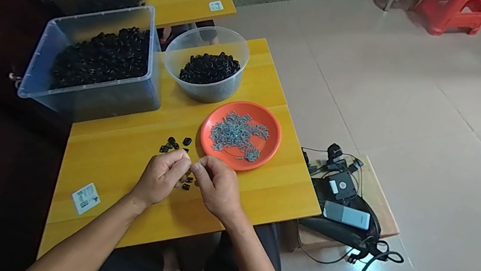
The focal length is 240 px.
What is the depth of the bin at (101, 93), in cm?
64.2
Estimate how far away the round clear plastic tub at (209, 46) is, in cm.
68.1
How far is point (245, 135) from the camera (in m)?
0.582
